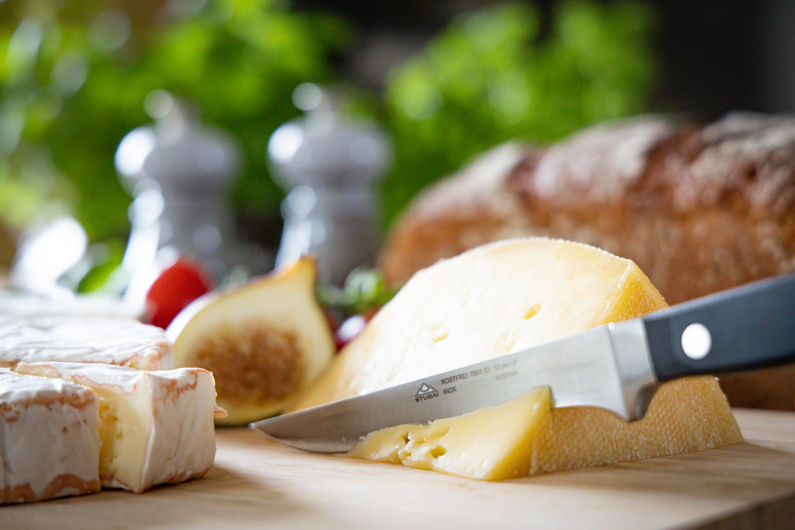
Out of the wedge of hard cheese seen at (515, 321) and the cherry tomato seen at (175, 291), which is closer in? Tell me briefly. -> The wedge of hard cheese, it seems.
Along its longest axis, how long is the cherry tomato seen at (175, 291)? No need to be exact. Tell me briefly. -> Around 3 cm, longest side.
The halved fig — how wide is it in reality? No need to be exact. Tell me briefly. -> 5 cm wide.
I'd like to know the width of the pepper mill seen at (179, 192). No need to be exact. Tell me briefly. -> Just about 5 cm.
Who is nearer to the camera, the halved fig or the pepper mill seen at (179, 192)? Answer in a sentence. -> The halved fig is in front.
